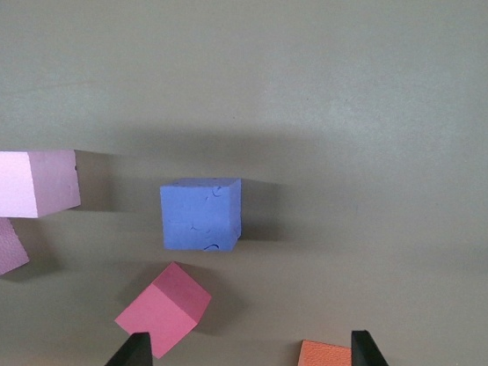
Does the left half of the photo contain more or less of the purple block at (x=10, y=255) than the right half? more
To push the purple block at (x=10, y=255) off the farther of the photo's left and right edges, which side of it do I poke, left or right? left
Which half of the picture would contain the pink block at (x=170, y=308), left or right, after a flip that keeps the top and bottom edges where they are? right
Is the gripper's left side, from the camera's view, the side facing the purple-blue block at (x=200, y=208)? yes
